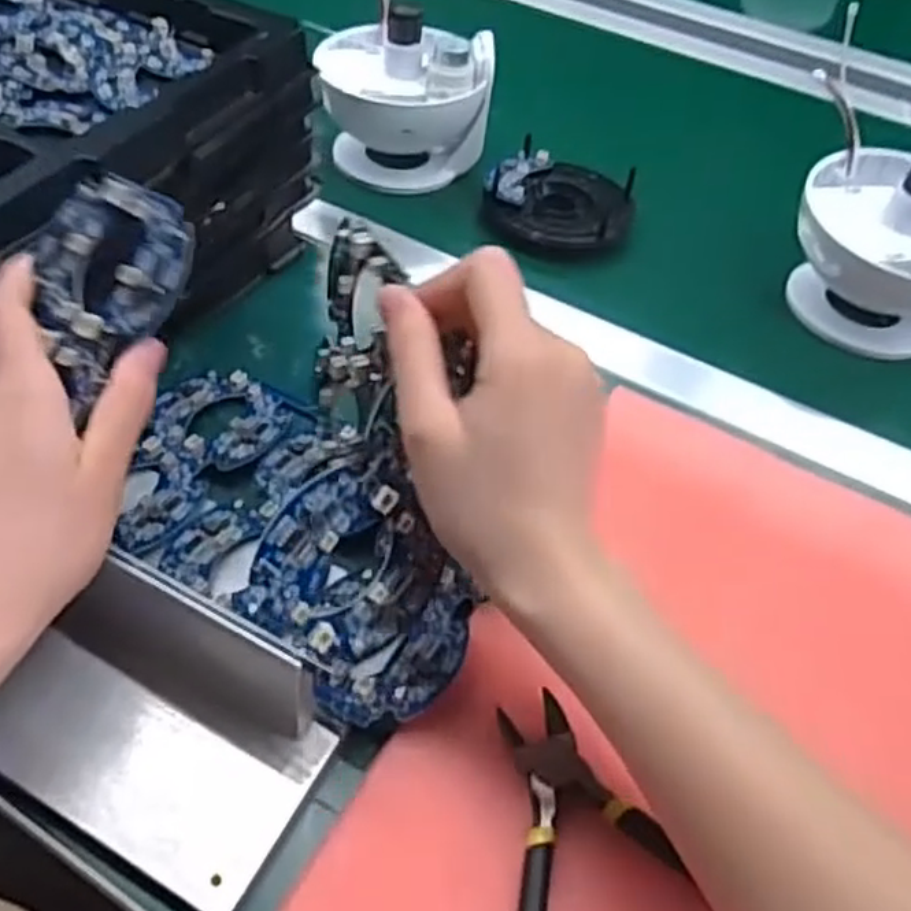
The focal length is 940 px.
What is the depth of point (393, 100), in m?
0.62
